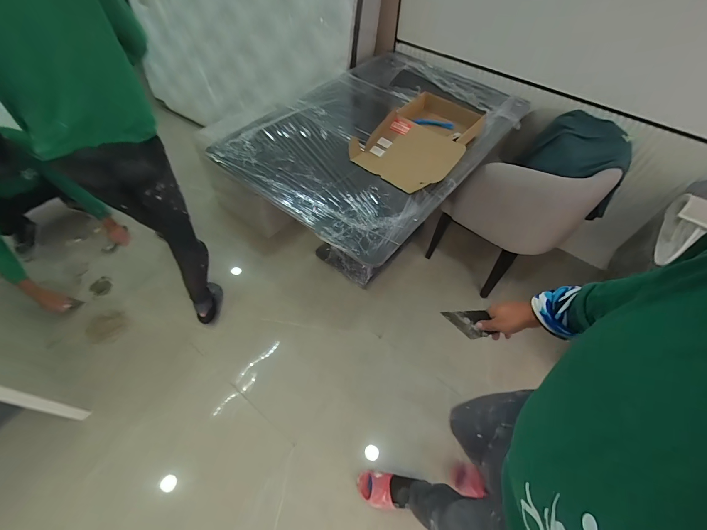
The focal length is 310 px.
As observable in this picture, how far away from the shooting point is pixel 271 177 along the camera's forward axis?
104.9 centimetres

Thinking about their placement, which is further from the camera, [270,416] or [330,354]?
[330,354]

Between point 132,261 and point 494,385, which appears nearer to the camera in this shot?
point 494,385

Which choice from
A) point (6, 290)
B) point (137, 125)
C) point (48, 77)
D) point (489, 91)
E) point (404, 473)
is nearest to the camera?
point (48, 77)

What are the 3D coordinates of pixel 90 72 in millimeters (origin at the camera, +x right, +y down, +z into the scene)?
(-749, -549, 890)

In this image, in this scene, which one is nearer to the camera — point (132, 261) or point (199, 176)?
point (132, 261)

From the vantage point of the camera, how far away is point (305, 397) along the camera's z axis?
1.382 metres

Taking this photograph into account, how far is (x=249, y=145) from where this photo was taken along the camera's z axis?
3.750ft

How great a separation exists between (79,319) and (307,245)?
113.6cm

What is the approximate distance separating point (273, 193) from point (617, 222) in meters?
1.512

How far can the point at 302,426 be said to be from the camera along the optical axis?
1318mm

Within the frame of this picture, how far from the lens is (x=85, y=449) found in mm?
1286

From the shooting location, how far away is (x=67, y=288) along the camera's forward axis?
1.581 metres

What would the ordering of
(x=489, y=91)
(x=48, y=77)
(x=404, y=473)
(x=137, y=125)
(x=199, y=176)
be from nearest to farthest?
(x=48, y=77) → (x=137, y=125) → (x=404, y=473) → (x=489, y=91) → (x=199, y=176)

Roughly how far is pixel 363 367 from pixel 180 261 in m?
0.945

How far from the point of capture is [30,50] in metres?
0.789

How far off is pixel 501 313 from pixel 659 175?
46.22 inches

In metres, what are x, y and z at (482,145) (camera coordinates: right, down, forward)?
(0.500, -0.462, 1.207)

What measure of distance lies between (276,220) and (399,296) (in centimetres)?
79.9

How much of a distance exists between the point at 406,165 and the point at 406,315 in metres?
0.744

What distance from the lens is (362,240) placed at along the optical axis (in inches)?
35.76

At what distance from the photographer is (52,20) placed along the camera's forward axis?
0.791m

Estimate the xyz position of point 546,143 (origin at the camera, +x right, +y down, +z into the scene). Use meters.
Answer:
(0.765, -0.481, 1.239)
